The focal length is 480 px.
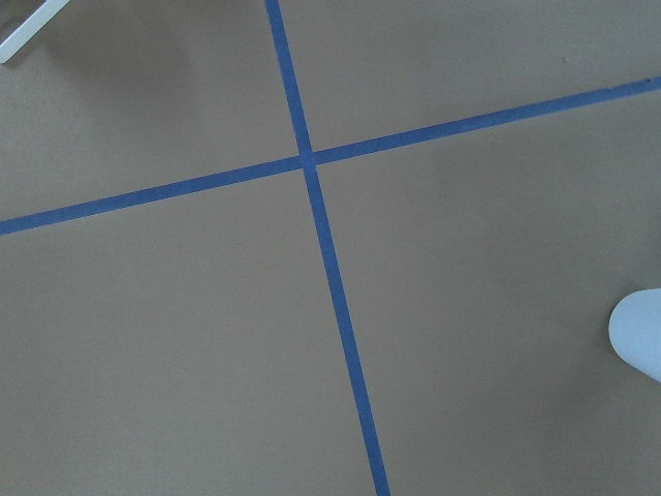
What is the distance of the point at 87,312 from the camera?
34.9cm

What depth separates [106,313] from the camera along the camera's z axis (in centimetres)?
35.0

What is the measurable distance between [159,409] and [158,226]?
133 mm

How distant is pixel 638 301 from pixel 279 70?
0.31 metres

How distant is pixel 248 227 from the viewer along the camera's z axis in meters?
0.35

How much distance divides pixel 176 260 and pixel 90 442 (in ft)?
0.48

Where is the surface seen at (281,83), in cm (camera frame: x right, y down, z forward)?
(-3.7, -12.4, 35.5)

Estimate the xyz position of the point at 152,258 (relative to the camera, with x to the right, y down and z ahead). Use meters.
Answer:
(-0.131, 0.006, 0.351)

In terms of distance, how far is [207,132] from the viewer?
353 mm

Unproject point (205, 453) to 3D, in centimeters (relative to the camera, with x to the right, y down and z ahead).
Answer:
(-9.2, 14.7, 35.0)

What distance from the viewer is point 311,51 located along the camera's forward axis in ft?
1.17

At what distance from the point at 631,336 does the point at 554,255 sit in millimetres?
74

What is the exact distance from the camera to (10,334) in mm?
348

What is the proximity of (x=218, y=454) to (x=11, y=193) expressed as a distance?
0.796ft

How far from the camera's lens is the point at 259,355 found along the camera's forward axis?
352mm

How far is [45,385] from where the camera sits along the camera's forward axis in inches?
13.69

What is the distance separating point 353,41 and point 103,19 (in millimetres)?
185

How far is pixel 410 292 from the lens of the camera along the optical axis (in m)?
0.35
